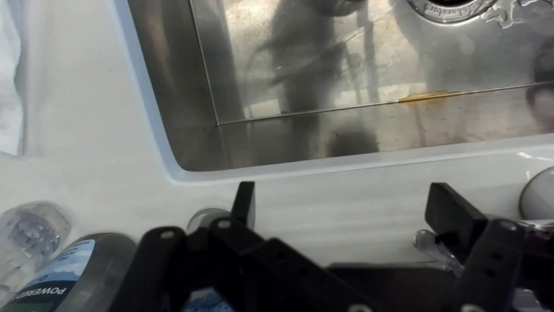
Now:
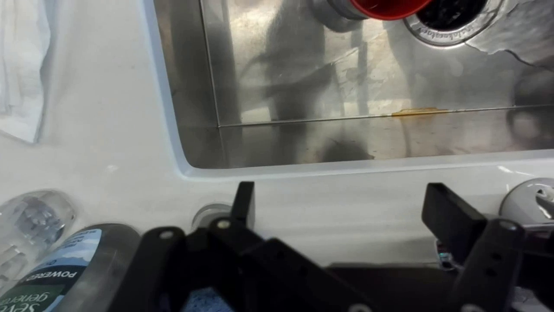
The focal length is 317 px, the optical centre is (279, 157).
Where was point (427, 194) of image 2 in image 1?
[430, 194]
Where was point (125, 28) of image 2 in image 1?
[98, 28]
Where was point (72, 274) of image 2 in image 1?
[61, 290]
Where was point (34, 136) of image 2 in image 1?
[17, 148]
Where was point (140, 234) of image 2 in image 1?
[136, 240]
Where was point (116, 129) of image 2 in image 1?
[100, 136]
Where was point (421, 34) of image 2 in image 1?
[427, 11]
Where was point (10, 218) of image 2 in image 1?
[3, 231]
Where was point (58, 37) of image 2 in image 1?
[30, 44]
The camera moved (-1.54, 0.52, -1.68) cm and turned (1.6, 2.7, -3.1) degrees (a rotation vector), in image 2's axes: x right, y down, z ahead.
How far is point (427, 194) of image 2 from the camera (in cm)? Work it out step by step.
Same point in image 1: (430, 194)
Lens distortion: small
Corrected for the turn = (430, 194) rotated by (-1.6, -2.7, 3.1) degrees = (410, 210)
Disparity in x = 410 − 427 = -17 px
Pixels from centre = 410 − 279 = 131 px
Depth = (focal length × move right − pixels from centre × move ahead) / disparity = (317 × (-1.54) − 131 × (-1.68)) / (-17) = (-488.18 − (-220.08)) / (-17) = -268.1 / (-17) = 15.8 cm
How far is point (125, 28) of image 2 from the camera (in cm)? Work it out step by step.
Same point in image 1: (98, 28)
Lens distortion: small
Corrected for the turn = (98, 28) rotated by (-1.6, -2.7, 3.1) degrees = (87, 25)
Disparity in x = 87 − 125 = -38 px
Pixels from centre = 87 − 279 = -192 px
Depth = (focal length × move right − pixels from centre × move ahead) / disparity = (317 × (-1.54) − (-192) × (-1.68)) / (-38) = (-488.18 − 322.56) / (-38) = -810.74 / (-38) = 21.3 cm
